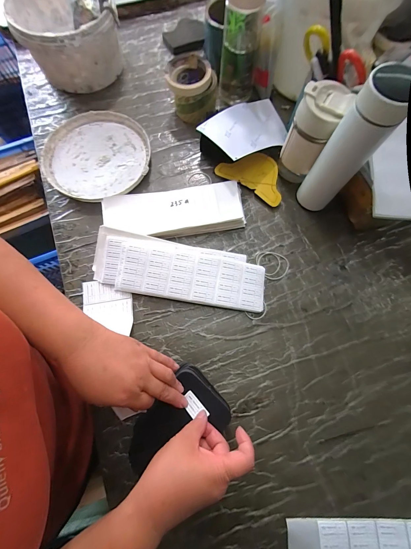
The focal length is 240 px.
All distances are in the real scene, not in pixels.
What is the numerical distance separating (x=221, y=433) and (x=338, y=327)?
26.4cm

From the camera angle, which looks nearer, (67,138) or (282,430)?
(282,430)

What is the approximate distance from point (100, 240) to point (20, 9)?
56.5 centimetres

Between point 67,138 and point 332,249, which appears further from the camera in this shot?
point 67,138

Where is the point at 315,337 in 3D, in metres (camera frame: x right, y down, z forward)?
(0.190, 0.109, 0.413)

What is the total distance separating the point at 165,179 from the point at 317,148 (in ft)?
0.952

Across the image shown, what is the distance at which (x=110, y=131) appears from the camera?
51.8cm

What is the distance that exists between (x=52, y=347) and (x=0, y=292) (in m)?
0.080

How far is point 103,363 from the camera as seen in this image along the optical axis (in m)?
0.270

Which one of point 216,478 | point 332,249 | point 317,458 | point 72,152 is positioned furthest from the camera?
point 72,152

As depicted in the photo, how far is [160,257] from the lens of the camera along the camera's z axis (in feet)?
1.397

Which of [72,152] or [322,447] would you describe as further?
[72,152]

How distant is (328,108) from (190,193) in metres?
0.254

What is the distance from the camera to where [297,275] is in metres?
0.444

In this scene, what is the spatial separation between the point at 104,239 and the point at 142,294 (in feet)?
0.398

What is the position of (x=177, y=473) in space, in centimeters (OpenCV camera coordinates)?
(-2.9, 20.4, 24.6)

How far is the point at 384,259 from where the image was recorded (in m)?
0.450

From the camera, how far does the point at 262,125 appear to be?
48.5 centimetres

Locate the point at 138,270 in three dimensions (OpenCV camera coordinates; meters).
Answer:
(-0.118, -0.008, 0.423)

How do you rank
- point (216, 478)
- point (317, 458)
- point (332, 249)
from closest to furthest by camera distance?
point (216, 478) < point (317, 458) < point (332, 249)

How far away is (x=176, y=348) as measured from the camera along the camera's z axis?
1.340ft

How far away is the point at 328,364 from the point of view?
402 millimetres

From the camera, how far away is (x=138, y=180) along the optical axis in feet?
1.575
